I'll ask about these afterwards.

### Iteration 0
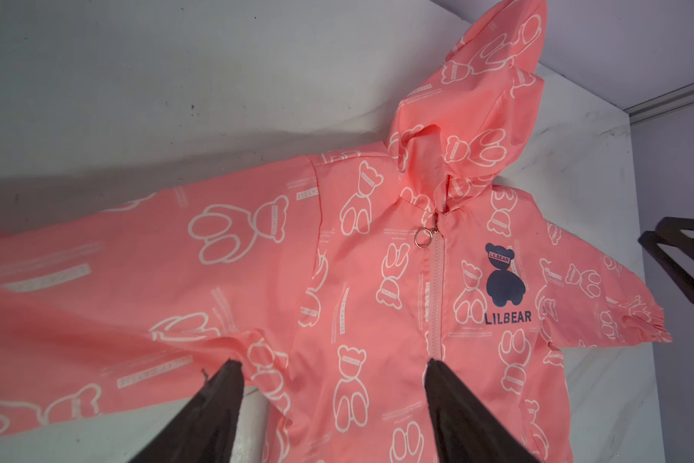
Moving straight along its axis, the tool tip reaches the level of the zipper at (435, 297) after 167 mm.

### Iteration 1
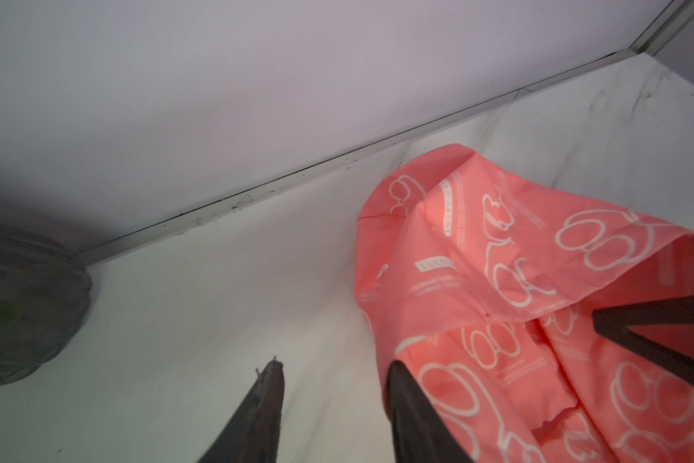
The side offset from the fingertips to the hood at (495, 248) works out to 105 mm to the right.
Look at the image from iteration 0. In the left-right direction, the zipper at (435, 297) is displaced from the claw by 108 mm to the right.
